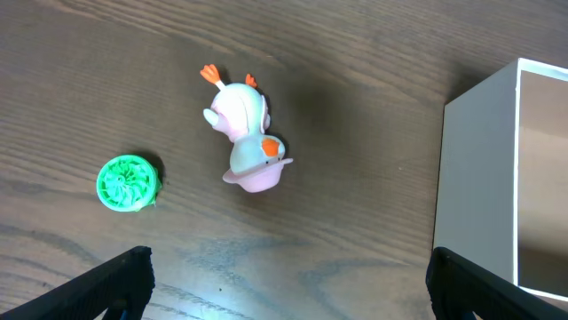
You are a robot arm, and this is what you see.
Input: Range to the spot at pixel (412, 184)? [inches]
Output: 12.3 in
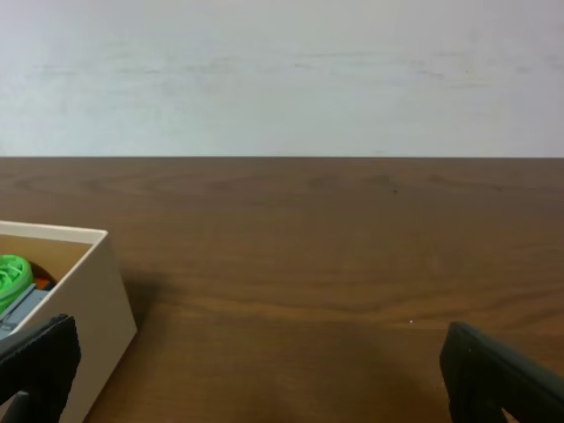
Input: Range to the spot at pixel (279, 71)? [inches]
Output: 21.4 in
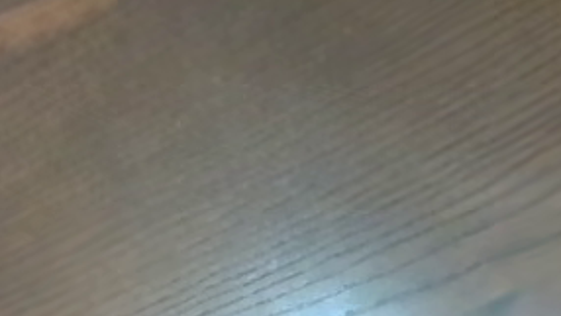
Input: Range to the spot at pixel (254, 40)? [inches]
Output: 10.6 in
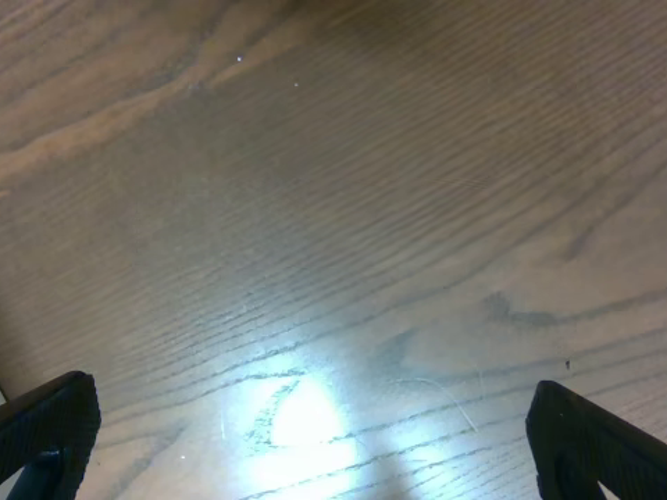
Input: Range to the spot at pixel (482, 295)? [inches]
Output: 10.9 in
